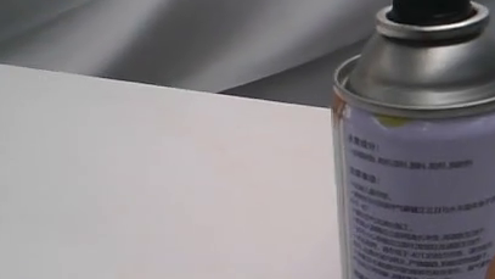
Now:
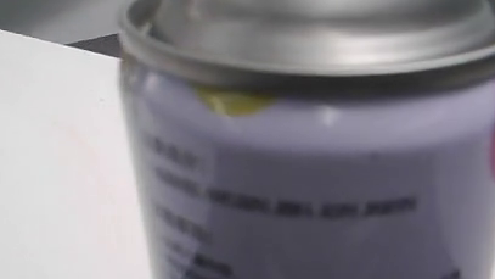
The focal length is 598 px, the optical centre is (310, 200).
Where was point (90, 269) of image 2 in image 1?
[261, 250]
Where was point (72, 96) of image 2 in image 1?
[227, 135]
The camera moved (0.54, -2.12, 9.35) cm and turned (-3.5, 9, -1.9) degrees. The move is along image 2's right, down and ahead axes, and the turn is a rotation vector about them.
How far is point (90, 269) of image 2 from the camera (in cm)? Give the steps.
In image 1: (261, 250)
Lens distortion: small
With the camera's turn undone = (261, 250) rotated by (3.5, -9, 1.9) degrees = (164, 211)
Parallax in x = 164 - 90 = 74 px
Pixels from centre = 164 - 310 = -146 px
Depth = (focal length * move right - pixels from centre * move ahead) / parallax = (598 * 0.54 - (-146) * 9.35) / 74 = (322.92 - (-1365.1)) / 74 = 1688.02 / 74 = 22.8 cm
